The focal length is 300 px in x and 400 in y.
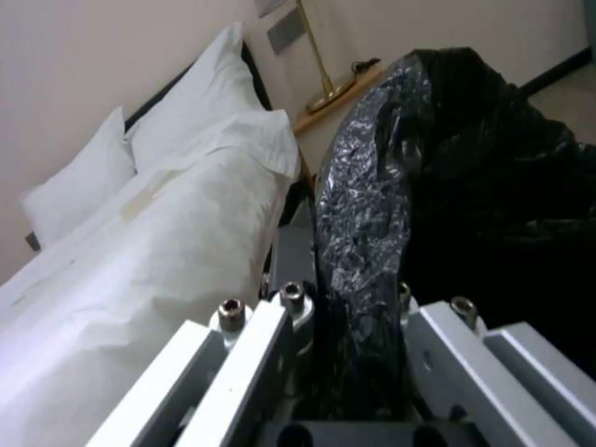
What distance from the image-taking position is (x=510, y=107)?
160 mm

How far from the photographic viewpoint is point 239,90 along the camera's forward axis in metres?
1.318

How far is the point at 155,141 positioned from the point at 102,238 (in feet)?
2.071

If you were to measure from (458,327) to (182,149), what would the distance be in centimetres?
103.6

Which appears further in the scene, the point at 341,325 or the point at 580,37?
the point at 580,37

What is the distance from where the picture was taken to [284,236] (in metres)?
0.118

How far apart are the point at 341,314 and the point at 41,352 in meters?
0.388

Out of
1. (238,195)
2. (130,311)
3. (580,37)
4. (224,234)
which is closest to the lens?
(130,311)

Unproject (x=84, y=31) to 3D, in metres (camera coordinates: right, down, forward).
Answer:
(-1.029, -0.692, 1.448)

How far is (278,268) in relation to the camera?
10.5 centimetres

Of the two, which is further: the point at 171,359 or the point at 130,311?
the point at 130,311

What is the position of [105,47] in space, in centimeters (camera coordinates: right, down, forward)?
(-94.2, -64.2, 147.0)

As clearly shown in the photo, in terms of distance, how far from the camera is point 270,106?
1545mm

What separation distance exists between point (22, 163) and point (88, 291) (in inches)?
71.30

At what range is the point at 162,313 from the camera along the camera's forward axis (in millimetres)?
399

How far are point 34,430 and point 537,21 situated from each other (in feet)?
5.954

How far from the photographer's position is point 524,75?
1.360m

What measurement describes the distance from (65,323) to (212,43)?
1262mm

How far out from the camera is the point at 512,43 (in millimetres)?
1327

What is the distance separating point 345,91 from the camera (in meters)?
1.211

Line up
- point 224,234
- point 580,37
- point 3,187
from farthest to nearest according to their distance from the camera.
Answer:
point 3,187
point 580,37
point 224,234

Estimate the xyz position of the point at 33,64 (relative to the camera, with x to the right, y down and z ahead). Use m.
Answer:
(-1.323, -0.592, 1.499)

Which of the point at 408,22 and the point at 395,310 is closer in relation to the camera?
the point at 395,310
